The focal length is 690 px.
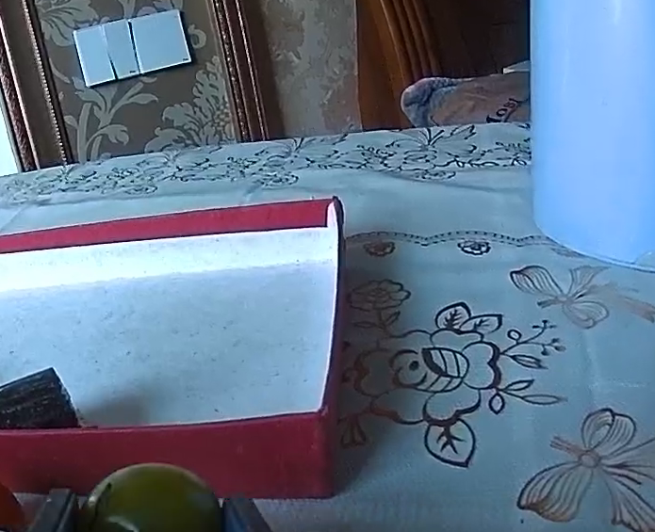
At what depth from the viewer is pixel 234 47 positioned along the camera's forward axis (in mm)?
1114

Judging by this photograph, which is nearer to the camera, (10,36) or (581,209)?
(581,209)

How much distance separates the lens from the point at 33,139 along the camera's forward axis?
95.7cm

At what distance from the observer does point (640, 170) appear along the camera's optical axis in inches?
13.33

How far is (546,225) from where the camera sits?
1.311ft

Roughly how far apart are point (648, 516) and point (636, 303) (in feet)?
0.454

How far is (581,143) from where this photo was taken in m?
0.357

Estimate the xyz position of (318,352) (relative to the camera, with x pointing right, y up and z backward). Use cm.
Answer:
(-0.4, -3.6, -29.8)

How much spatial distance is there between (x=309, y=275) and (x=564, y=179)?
0.503ft

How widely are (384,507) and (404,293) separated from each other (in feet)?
0.482

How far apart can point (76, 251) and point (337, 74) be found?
99.0cm

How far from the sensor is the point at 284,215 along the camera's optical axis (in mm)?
374

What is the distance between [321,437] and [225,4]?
101.4 cm

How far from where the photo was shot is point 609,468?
214mm

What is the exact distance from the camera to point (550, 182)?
38.8cm

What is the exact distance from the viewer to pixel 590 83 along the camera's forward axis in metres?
0.344

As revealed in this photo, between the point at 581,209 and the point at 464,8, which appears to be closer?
the point at 581,209

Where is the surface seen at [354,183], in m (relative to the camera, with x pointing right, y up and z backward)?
(0.021, 0.060, -0.508)

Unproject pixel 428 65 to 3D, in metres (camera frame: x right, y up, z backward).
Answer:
(0.192, 0.356, -1.220)

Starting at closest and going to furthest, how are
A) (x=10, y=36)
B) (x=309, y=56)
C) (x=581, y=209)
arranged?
(x=581, y=209) → (x=10, y=36) → (x=309, y=56)

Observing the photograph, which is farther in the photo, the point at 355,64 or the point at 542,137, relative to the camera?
the point at 355,64

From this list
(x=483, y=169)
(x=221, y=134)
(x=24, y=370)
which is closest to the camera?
(x=24, y=370)

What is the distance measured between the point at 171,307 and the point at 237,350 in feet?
0.202
